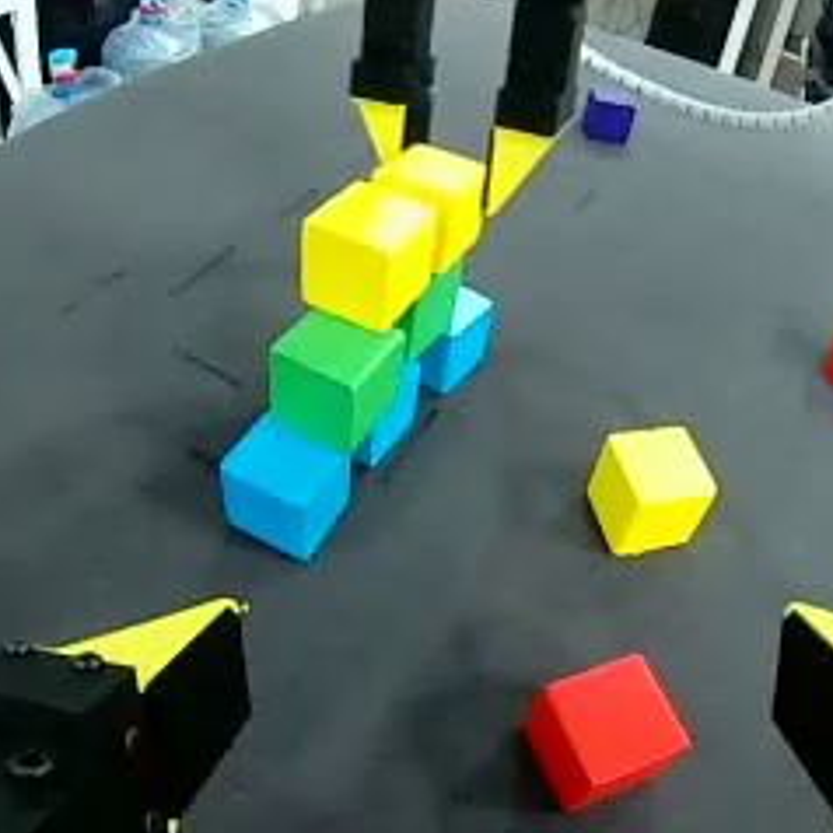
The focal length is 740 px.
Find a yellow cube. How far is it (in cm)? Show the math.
Position in the image: (652, 488)
Edges: (590, 503), (708, 473)
Span in the image = √((708 - 590)² + (503 - 473)²) = 122 px
True span ≈ 4.2 cm
Distance = focal length × true span / span in the image = 740 × 4.2 / 122 = 25.5 cm
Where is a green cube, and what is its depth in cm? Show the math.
Position in the image: (330, 372)
Edges: (318, 438), (345, 322)
Span in the image = √((345 - 318)² + (438 - 322)²) = 119 px
True span ≈ 3.6 cm
Distance = focal length × true span / span in the image = 740 × 3.6 / 119 = 22.4 cm
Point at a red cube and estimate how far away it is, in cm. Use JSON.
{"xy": [603, 729], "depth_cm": 16.6}
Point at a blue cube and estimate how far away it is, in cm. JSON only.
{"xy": [285, 488], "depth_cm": 20.5}
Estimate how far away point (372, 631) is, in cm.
20.7
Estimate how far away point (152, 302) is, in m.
0.30
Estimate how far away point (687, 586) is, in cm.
23.9
